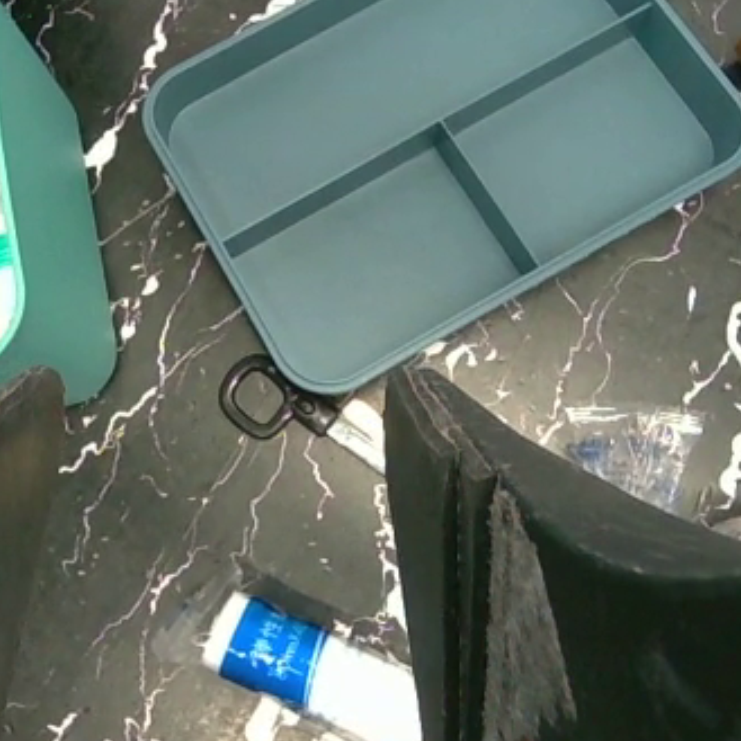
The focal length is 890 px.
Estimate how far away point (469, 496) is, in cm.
9.2
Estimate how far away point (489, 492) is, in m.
0.088
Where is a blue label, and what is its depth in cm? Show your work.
Location: (275, 652)
Endpoints: (232, 635), (313, 669)
Apparent size = sqrt((313 - 232)^2 + (669 - 635)^2) = 88 px
Physical size: about 3.2 cm
Depth = focal length * physical size / apparent size = 890 * 3.2 / 88 = 32.4 cm
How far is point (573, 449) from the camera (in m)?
0.354
